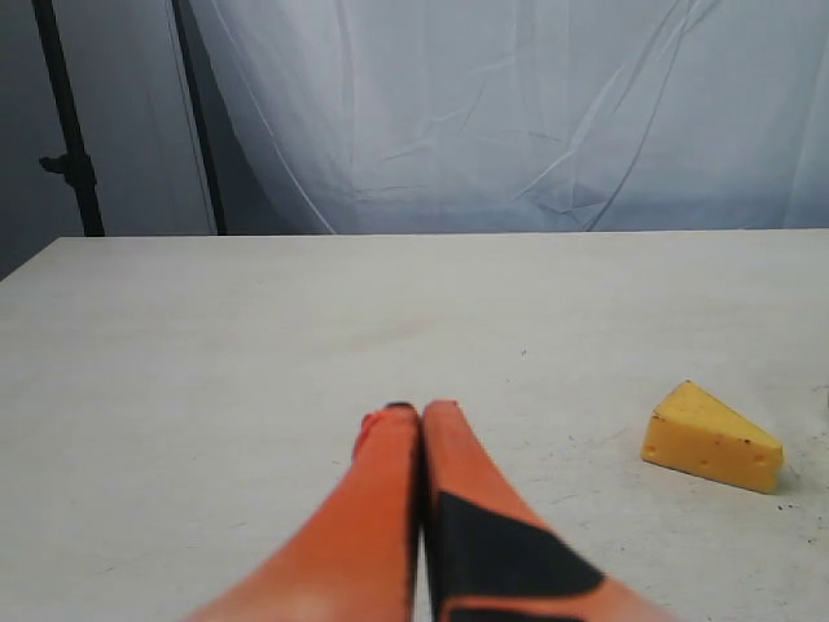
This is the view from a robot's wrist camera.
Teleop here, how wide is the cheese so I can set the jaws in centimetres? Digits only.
4.2
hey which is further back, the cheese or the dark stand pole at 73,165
dark stand pole
